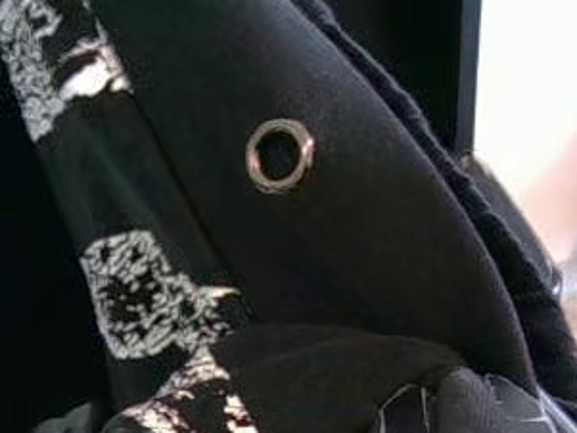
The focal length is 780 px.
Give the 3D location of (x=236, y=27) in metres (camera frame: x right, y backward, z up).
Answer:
(-0.008, -0.134, 0.030)

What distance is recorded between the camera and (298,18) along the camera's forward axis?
0.414 feet

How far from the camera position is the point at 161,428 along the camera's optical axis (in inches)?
4.00

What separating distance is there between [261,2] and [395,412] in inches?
2.94

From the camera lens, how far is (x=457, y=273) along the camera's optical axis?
11.2 cm

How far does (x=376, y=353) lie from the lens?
10.1cm

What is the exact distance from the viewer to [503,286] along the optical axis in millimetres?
114

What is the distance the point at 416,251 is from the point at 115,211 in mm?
47

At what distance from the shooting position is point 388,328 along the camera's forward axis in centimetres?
11.0

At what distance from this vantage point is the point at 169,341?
0.410ft

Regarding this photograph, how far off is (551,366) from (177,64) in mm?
81

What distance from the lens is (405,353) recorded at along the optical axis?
0.101 m

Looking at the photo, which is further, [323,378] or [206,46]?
[206,46]

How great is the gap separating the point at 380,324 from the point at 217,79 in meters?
0.050

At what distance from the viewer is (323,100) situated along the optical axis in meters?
0.117

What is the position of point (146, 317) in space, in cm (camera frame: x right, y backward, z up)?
(-2.2, -12.7, -1.6)

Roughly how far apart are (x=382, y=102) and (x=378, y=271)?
1.06 inches

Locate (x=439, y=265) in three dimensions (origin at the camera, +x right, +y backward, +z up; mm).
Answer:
(22, -112, -7)

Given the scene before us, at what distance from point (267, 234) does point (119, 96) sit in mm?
41

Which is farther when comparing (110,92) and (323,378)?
(110,92)
